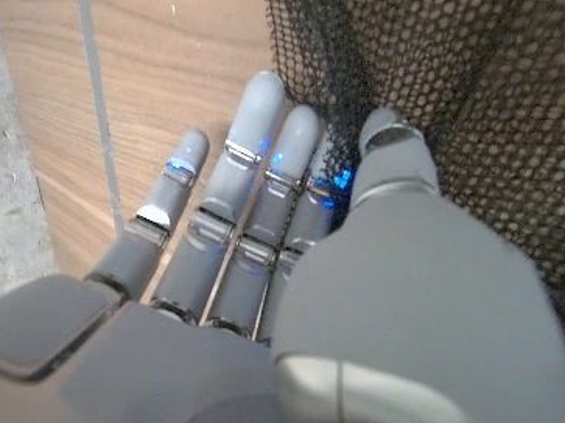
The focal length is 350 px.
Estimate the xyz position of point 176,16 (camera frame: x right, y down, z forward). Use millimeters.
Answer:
(-63, -105, 207)

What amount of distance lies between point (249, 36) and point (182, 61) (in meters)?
0.055

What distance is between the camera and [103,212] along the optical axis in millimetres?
344

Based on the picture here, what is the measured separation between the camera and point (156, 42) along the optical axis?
224 millimetres

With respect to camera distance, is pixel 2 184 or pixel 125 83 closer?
pixel 125 83

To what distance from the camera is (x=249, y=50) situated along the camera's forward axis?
0.182m

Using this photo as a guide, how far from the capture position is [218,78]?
0.199 metres

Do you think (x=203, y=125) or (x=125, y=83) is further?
(x=125, y=83)

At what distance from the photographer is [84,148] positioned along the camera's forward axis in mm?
332

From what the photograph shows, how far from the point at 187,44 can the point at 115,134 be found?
4.73 inches

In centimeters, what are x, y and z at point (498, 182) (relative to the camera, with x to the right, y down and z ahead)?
(6.6, -0.7, 11.8)

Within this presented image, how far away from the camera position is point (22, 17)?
0.341 meters

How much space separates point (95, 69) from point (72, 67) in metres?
0.045

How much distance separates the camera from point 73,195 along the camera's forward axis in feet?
1.254

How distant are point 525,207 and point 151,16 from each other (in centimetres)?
21.9

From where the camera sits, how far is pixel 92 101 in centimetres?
29.5

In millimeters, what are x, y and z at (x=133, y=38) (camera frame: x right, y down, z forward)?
(-103, -109, 237)

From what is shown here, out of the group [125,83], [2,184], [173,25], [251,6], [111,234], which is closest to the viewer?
[251,6]

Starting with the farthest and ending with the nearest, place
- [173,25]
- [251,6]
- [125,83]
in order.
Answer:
[125,83]
[173,25]
[251,6]

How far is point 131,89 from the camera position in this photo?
25.4 cm

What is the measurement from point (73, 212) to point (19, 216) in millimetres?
131

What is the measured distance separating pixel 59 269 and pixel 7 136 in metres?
0.197

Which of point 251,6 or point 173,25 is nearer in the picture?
point 251,6
